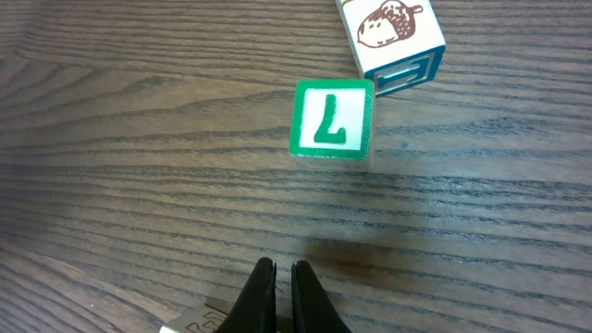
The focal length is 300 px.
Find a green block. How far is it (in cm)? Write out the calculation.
Position in the image: (334, 102)
Edges: (293, 120), (372, 125)
Size in the image = sqrt((372 - 293)^2 + (125 - 120)^2) = 79 px
Physical size: about 2.9 cm
Distance = focal length * physical size / size in the image = 300 * 2.9 / 79 = 11.0 cm
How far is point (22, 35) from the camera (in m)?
0.219
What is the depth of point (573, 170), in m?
0.111
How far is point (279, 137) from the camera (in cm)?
14.7
